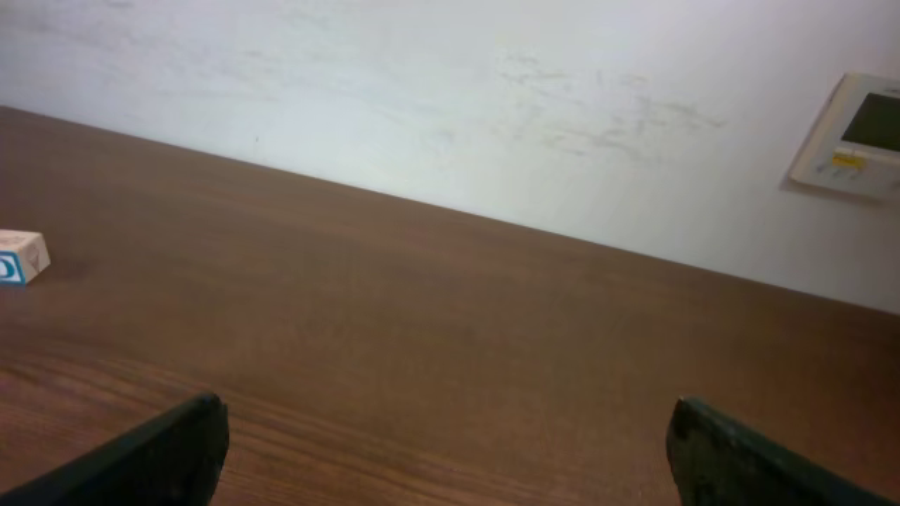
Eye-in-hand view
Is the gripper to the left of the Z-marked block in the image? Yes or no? No.
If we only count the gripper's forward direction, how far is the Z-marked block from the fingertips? Approximately 0.24 m.
